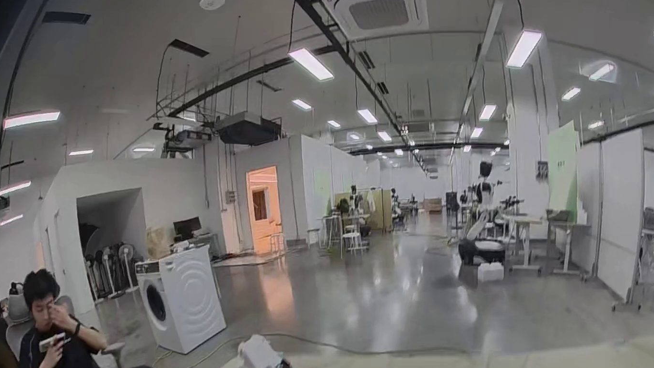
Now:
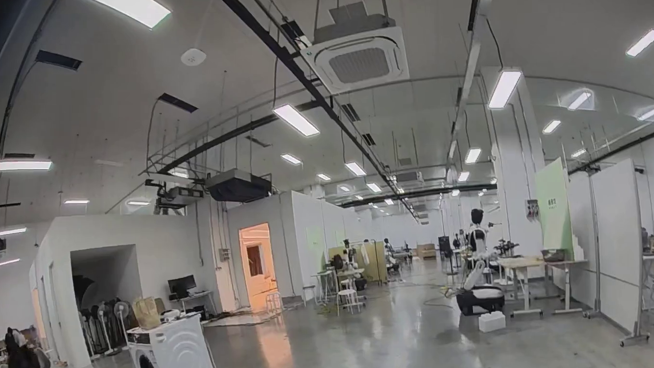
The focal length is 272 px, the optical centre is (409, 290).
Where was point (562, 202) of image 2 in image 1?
[570, 164]
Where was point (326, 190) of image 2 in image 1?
[336, 136]
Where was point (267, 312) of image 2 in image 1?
[271, 253]
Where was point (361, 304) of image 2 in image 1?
[364, 248]
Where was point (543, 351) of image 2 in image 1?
[537, 304]
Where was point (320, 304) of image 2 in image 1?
[323, 247]
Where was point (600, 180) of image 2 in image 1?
[609, 148]
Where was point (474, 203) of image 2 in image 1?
[484, 159]
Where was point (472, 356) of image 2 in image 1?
[469, 300]
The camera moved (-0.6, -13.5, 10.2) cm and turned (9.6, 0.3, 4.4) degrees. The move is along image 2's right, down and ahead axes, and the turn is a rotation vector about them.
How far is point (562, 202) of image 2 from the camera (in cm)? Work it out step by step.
Same point in image 1: (570, 164)
Lens distortion: too large to triangulate
Estimated depth ≈ 317.3 cm
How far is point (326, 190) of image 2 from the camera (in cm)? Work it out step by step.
Same point in image 1: (336, 136)
Lens distortion: too large to triangulate
Estimated depth ≈ 718.2 cm
